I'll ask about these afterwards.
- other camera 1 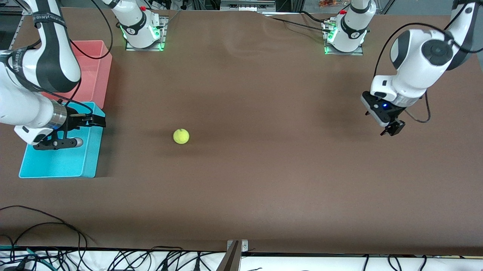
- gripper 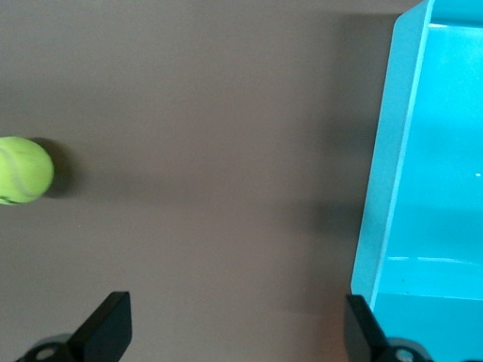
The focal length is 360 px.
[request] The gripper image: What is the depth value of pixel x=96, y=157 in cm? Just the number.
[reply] 39.1
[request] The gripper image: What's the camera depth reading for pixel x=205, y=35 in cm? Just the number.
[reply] 34.0
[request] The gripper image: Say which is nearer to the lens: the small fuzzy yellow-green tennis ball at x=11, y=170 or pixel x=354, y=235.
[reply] small fuzzy yellow-green tennis ball at x=11, y=170
